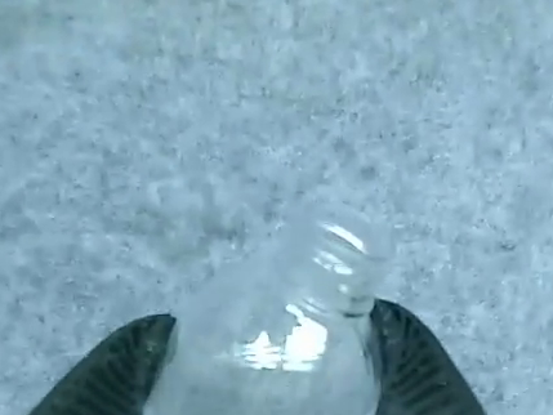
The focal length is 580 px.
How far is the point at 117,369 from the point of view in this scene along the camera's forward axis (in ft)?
0.332

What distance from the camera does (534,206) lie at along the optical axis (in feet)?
0.583

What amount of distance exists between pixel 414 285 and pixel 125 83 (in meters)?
0.101

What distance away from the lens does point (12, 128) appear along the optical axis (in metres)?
0.155

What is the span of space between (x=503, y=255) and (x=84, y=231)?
124mm

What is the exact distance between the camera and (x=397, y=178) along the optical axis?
0.560 ft

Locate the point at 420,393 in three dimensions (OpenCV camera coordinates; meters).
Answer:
(0.024, 0.031, 0.095)

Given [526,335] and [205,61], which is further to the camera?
[526,335]

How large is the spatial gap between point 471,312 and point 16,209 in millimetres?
135

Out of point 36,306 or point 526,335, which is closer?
point 36,306

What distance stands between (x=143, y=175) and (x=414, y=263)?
0.083 m

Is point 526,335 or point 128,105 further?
point 526,335

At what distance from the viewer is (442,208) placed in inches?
6.83

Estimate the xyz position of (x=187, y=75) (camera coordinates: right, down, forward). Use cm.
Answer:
(-2.4, -3.6, 16.0)

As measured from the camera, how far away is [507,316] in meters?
0.179

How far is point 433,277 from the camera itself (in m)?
0.175

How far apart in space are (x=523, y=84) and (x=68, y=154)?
0.436ft

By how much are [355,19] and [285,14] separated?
0.020m

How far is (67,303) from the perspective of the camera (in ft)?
0.526

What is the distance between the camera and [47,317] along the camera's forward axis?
6.30 inches

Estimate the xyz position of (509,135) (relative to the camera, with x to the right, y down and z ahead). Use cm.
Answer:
(7.0, -2.2, 17.5)
